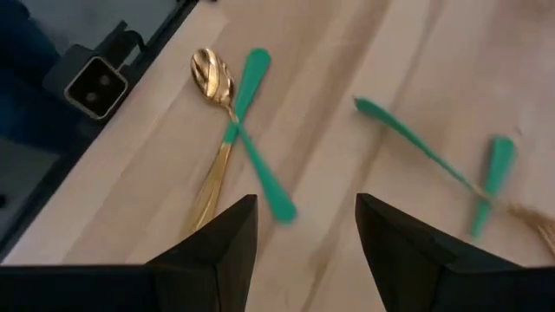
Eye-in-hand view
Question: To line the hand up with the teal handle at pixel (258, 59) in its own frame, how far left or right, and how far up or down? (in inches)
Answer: Left: 1.2 inches, up: 1.9 inches

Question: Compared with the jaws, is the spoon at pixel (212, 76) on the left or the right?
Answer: Left

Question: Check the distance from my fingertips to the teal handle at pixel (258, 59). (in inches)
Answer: 7.6 inches

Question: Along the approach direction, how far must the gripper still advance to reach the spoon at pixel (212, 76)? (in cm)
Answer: 15.7 centimeters

